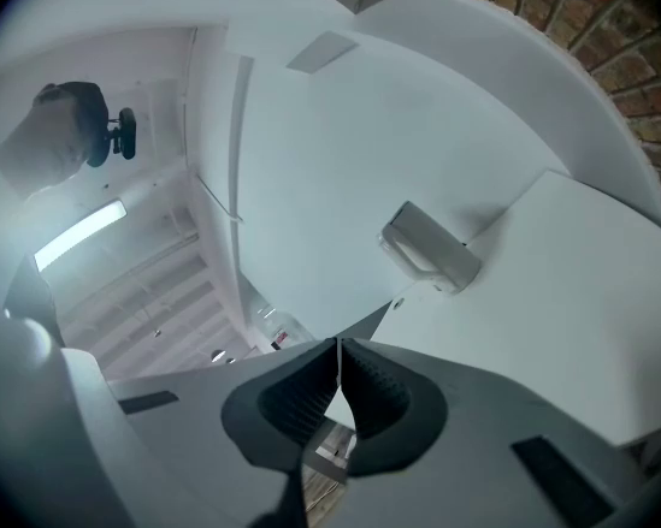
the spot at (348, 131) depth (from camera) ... 0.56m
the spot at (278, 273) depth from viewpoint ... 1.50m
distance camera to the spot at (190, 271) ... 3.48m
